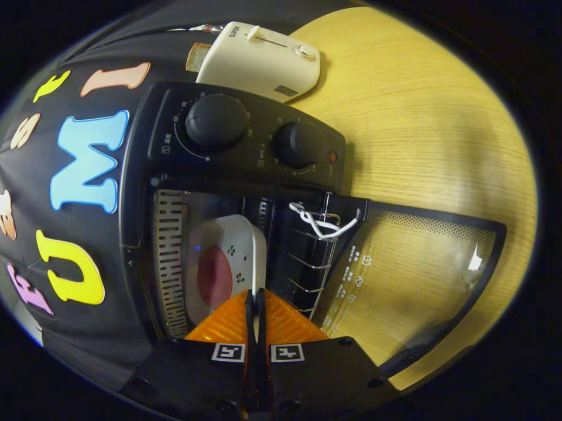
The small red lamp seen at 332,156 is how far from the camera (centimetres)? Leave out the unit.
15.1
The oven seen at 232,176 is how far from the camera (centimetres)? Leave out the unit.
11.0
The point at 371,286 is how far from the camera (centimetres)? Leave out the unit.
14.0
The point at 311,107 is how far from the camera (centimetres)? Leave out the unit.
21.7
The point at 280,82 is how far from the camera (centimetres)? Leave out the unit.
18.4
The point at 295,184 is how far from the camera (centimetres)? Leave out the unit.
13.6
